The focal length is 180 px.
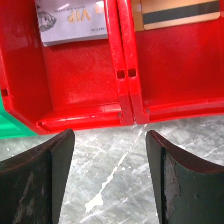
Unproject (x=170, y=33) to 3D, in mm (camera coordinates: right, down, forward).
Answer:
(69, -93, 215)

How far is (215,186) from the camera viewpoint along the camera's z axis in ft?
0.158

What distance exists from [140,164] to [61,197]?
0.150 metres

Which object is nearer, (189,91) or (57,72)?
(189,91)

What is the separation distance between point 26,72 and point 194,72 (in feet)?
0.639

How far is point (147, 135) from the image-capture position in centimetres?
14.9

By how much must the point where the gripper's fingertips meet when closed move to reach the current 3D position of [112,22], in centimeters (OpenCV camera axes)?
(-0.1, -9.0, 0.2)

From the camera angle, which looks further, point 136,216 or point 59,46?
point 136,216

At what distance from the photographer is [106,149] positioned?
0.833ft

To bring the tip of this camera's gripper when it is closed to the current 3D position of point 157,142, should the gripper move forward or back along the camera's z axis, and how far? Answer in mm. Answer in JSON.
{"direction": "back", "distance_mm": 41}

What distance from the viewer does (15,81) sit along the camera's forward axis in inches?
7.23

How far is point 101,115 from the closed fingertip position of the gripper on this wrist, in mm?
53

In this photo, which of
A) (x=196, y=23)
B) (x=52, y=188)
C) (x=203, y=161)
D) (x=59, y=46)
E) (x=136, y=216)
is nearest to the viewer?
(x=203, y=161)

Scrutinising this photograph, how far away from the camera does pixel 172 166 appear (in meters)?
0.081

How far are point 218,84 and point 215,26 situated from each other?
0.068 metres

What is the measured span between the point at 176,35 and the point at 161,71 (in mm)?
45

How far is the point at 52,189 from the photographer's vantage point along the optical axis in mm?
103

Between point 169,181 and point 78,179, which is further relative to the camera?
point 78,179

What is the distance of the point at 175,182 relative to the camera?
0.250ft

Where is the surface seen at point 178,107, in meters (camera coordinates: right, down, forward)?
(0.068, -0.005, 0.187)

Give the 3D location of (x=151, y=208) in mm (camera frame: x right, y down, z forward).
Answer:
(55, 137, 258)

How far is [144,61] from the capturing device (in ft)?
0.737

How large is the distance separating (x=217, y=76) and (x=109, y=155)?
0.558 feet

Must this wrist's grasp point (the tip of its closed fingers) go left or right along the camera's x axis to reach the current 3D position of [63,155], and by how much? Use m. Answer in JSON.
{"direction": "left", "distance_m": 0.034}

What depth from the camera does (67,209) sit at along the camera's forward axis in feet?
0.915

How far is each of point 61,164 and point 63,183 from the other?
1.6 cm

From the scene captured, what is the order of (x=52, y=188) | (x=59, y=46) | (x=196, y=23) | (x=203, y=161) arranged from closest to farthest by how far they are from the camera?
(x=203, y=161) → (x=52, y=188) → (x=196, y=23) → (x=59, y=46)
